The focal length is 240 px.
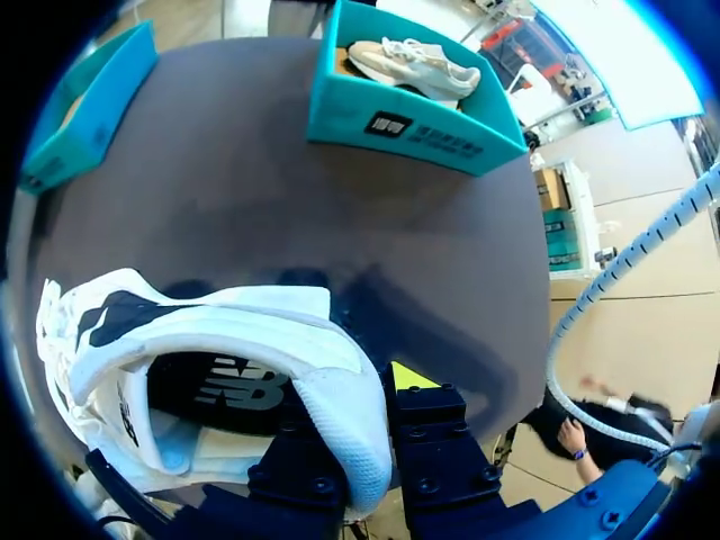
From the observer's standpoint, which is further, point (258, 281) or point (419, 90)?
point (419, 90)

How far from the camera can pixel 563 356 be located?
132.8 centimetres

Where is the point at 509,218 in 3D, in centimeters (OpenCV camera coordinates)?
(32.0, -13.9, 49.5)

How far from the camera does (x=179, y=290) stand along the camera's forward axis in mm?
232

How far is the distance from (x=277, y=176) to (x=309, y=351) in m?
0.299

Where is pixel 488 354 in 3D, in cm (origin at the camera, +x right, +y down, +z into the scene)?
(23.8, 16.5, 44.0)

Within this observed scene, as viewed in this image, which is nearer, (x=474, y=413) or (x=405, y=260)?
(x=405, y=260)

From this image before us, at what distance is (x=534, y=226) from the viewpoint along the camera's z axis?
55.1 cm

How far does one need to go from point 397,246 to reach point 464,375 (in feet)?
0.915

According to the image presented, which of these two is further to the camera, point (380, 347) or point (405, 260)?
point (405, 260)

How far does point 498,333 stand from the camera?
0.455m

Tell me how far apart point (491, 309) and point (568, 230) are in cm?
137.1

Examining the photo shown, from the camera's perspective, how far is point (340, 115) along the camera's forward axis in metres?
0.259

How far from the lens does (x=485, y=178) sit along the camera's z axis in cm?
46.8

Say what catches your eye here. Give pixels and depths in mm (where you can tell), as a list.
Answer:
- shoe (225, 338): 68 mm
- heel collar (336, 406)

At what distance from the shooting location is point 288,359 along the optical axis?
70 millimetres

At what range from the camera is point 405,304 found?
36.3cm
